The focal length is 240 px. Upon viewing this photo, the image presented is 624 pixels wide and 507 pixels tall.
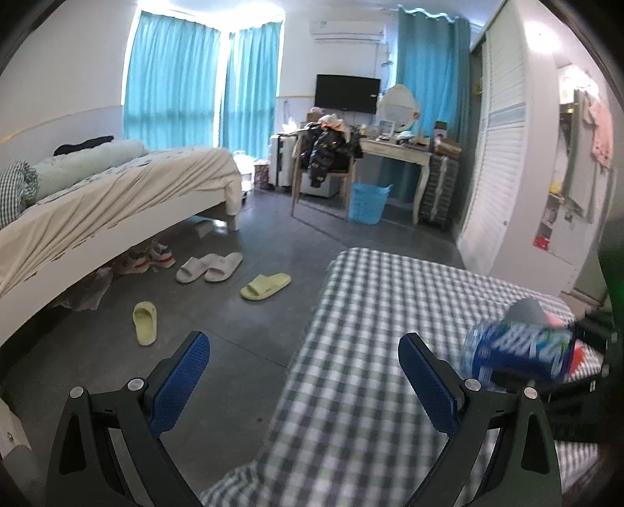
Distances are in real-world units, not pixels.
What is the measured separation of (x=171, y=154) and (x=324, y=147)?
0.994 m

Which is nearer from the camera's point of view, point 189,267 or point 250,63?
point 189,267

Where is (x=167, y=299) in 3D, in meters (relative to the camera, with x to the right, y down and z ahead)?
(-0.635, 0.152, 0.985)

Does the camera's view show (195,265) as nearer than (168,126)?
Yes

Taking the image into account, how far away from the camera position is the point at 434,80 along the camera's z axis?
1.662 metres

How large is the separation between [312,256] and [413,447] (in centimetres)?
131.8

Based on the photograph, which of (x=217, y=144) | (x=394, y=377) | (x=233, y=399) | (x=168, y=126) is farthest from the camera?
(x=217, y=144)

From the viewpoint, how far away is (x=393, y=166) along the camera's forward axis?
2.268 meters

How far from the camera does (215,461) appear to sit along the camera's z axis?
467mm

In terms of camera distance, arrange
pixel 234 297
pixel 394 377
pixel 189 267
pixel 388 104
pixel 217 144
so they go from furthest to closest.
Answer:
1. pixel 217 144
2. pixel 388 104
3. pixel 189 267
4. pixel 234 297
5. pixel 394 377

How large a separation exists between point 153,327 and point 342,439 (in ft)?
3.045

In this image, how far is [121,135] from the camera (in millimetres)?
1689

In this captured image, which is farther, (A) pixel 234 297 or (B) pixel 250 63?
(B) pixel 250 63

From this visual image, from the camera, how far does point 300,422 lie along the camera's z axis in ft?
0.526

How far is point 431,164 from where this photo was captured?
182.8 centimetres

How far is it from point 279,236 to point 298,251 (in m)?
0.229

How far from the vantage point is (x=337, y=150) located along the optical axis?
1548 mm

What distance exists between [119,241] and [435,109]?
2.868 meters

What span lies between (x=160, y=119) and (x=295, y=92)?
65.84 inches

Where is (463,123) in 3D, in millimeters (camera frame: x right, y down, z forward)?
(1638, -1466, 1716)

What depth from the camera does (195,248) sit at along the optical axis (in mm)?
1401

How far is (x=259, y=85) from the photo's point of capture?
253.5 centimetres

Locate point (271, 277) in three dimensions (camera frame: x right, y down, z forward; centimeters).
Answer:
(-15.6, 5.3, 117.3)
